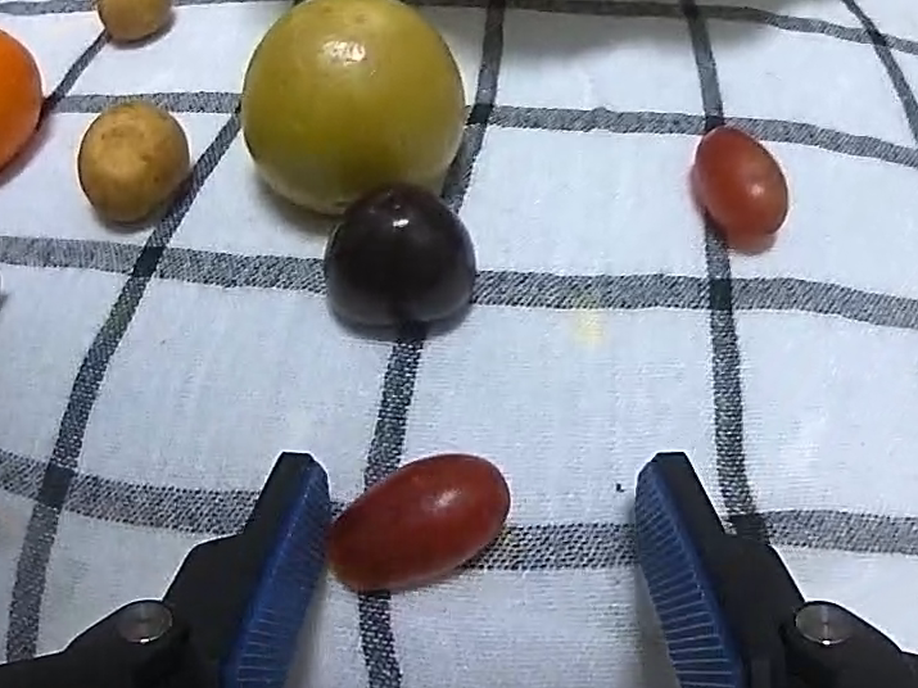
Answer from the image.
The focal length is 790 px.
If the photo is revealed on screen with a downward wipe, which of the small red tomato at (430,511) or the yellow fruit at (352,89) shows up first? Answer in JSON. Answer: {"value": "the yellow fruit"}
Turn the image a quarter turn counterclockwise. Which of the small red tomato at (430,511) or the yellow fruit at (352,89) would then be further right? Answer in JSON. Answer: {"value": "the small red tomato"}
